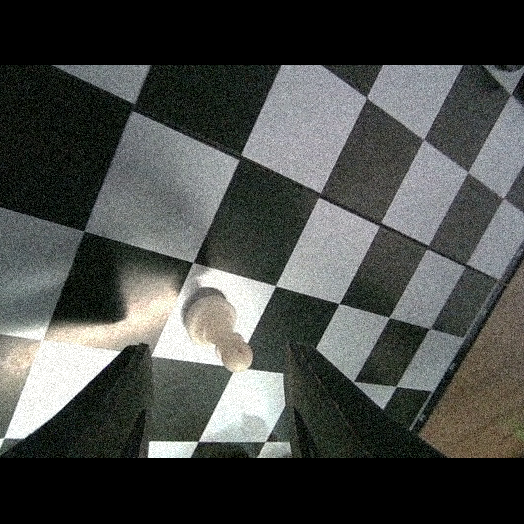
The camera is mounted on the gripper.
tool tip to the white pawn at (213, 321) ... 15 mm.
